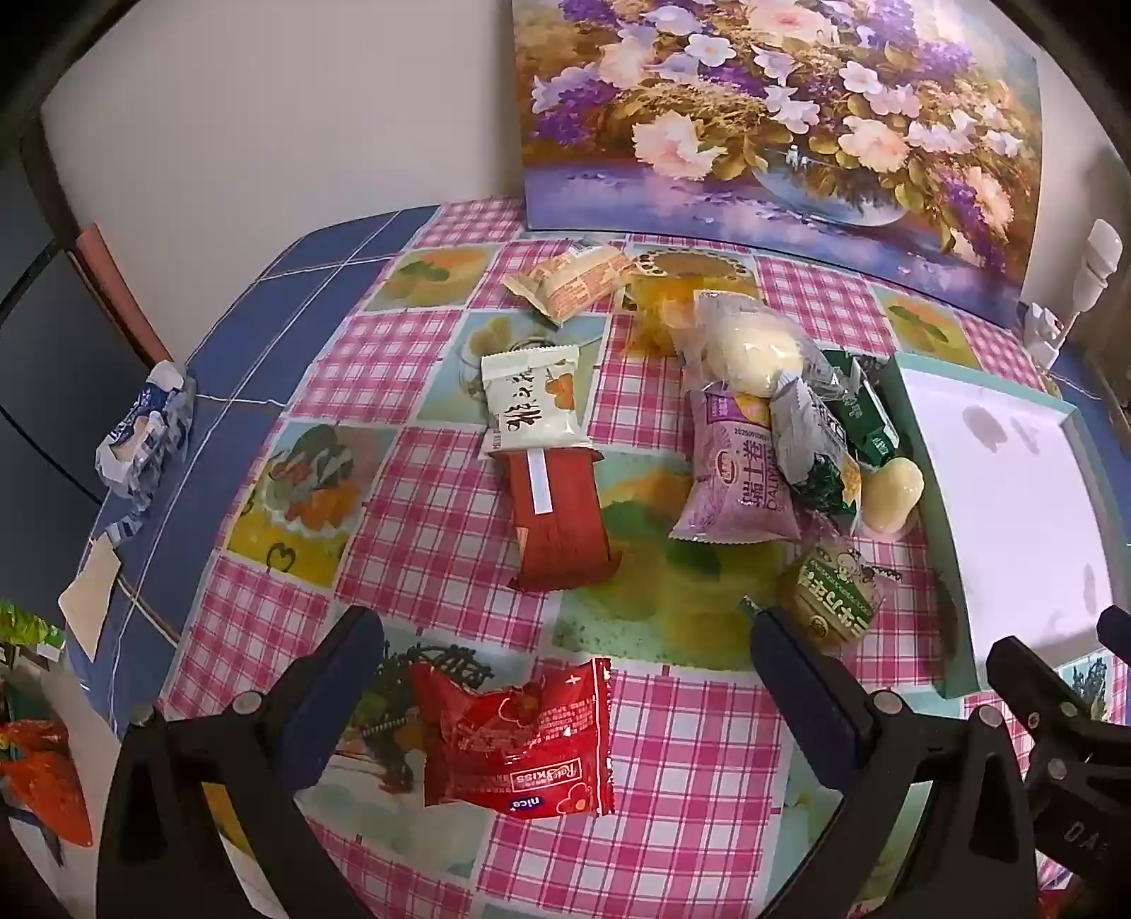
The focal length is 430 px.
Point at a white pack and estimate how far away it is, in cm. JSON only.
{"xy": [534, 403], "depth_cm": 24.8}
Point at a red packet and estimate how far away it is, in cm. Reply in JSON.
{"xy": [519, 741], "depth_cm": 14.0}
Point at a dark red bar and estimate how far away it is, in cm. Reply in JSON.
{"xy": [561, 523], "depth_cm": 19.9}
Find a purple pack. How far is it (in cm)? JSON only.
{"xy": [735, 473], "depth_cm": 19.1}
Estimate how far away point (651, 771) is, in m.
0.158
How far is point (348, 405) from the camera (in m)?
0.298
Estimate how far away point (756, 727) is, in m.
0.162
